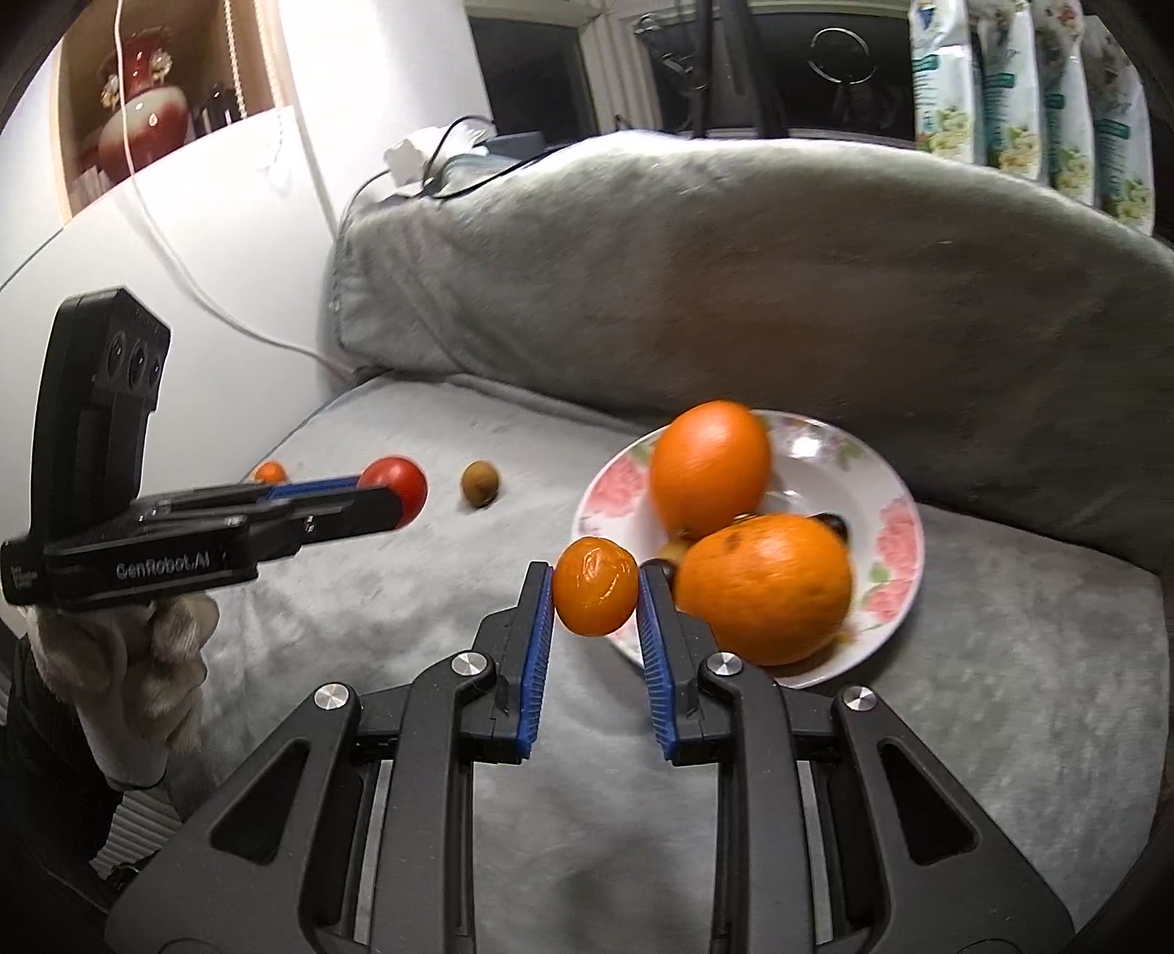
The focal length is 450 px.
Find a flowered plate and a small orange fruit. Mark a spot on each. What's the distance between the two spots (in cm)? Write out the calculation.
Flowered plate: pixel (825, 472), depth ≈ 23.9 cm
Small orange fruit: pixel (596, 577), depth ≈ 11.3 cm
Difference in the image plane ≈ 13.8 cm
Depth difference = 23.9 - 11.3 = 12.6 cm
Total distance = √(difference in the image plane² + depth difference²) = √(13.8² + 12.6²) = 18.7 cm
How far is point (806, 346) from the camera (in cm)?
22.2
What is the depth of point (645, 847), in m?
0.128
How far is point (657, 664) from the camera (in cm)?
8.4
